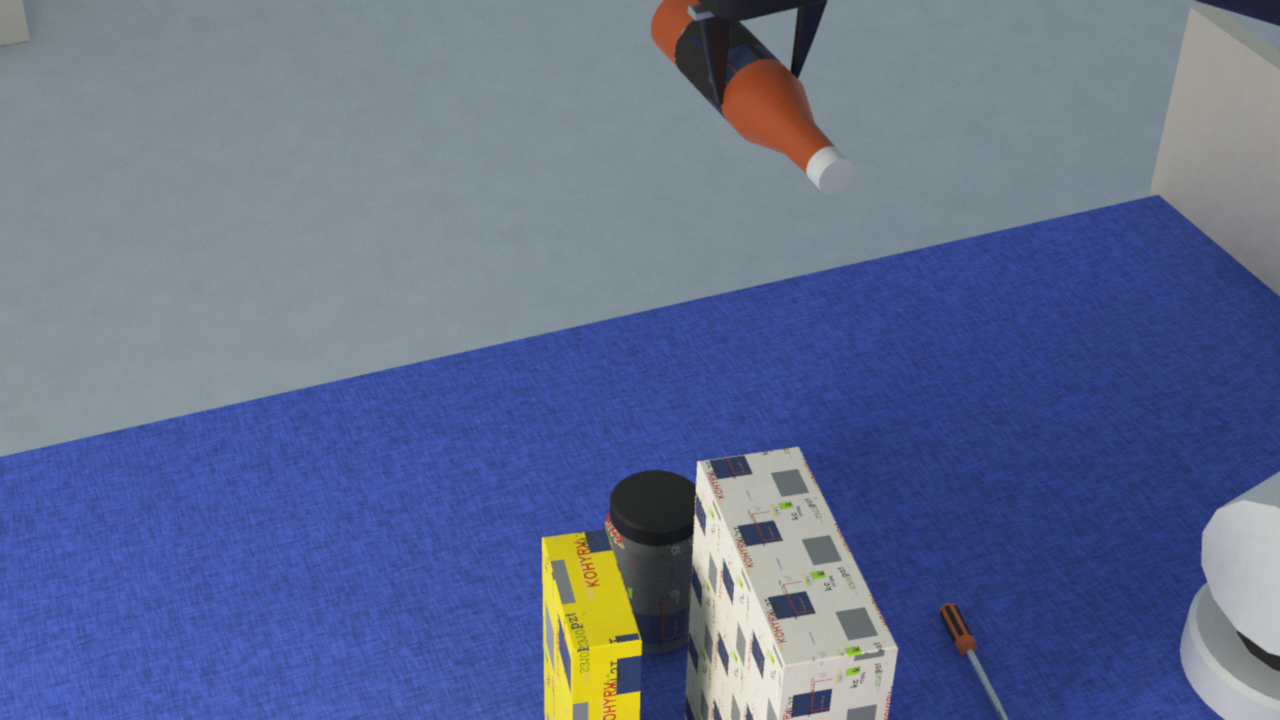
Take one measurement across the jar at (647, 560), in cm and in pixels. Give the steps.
Real span: about 11.6 cm
Edges: (643, 652), (652, 470)
Span in pixels = sqrt((652 - 643)^2 + (652 - 470)^2) = 182 px
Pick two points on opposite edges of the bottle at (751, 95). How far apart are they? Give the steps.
Real span: about 5.7 cm
Edges: (727, 120), (782, 65)
Span in pixels = sqrt((782 - 727)^2 + (120 - 65)^2) = 78 px
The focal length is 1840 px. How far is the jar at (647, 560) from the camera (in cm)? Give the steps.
Distance from the camera = focal length * real span / span in pixels = 1840 * 11.6 / 182 = 117.3 cm
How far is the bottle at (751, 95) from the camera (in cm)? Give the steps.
Distance from the camera = focal length * real span / span in pixels = 1840 * 5.7 / 78 = 134.5 cm
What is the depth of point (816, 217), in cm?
314.7
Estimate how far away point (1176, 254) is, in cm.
154.1
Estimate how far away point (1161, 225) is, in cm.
157.6
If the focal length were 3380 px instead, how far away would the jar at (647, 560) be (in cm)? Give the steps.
Distance from the camera = focal length * real span / span in pixels = 3380 * 11.6 / 182 = 215.4 cm
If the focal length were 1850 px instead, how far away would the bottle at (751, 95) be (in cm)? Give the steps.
Distance from the camera = focal length * real span / span in pixels = 1850 * 5.7 / 78 = 135.2 cm
